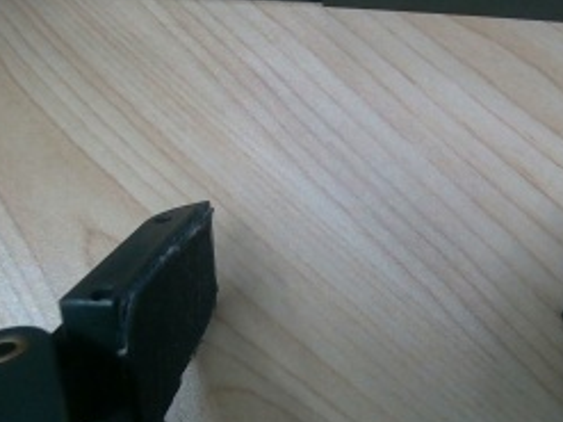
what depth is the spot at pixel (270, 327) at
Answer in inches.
4.0 inches
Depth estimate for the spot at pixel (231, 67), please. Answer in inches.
5.5 inches
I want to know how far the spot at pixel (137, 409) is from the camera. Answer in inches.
2.5 inches
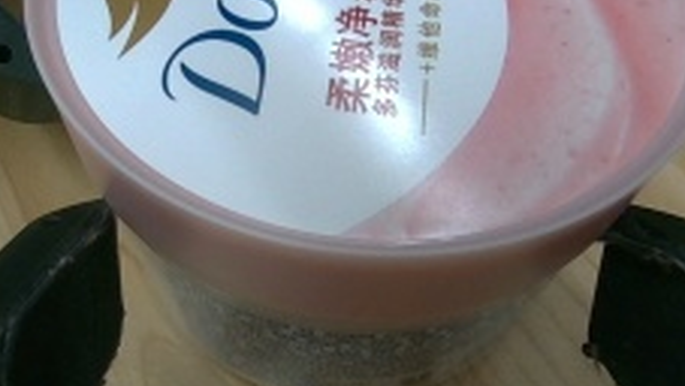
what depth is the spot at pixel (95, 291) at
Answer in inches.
2.9 inches
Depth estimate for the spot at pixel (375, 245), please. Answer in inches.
2.5 inches
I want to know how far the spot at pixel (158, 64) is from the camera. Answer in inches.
2.9 inches
